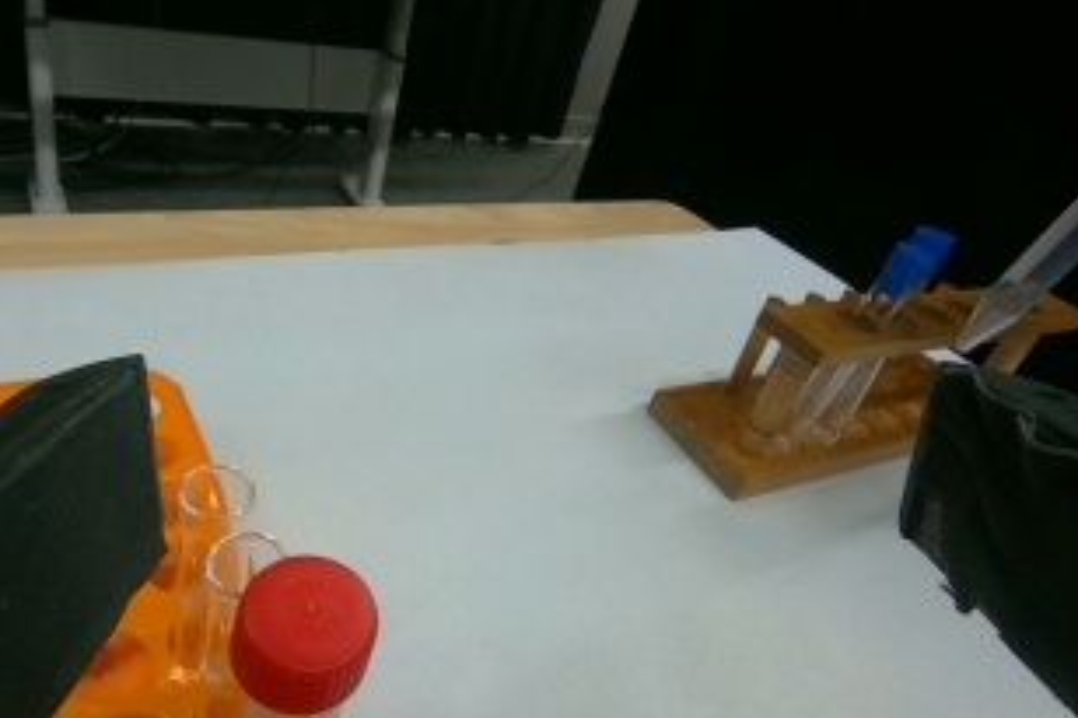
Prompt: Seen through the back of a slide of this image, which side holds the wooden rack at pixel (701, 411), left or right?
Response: left

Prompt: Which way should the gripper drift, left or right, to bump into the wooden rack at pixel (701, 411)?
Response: right

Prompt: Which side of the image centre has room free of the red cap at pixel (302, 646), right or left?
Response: right

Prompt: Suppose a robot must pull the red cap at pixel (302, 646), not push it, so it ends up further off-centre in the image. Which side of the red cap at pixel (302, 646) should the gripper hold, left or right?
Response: left

